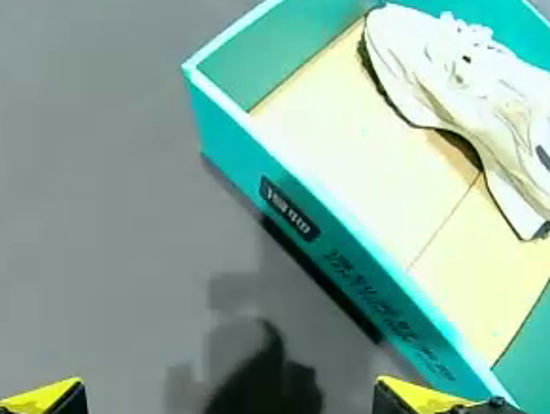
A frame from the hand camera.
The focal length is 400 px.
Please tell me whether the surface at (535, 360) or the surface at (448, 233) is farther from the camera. the surface at (448, 233)
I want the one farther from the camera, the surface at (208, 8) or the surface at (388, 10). the surface at (208, 8)
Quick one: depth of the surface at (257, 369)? 33 cm
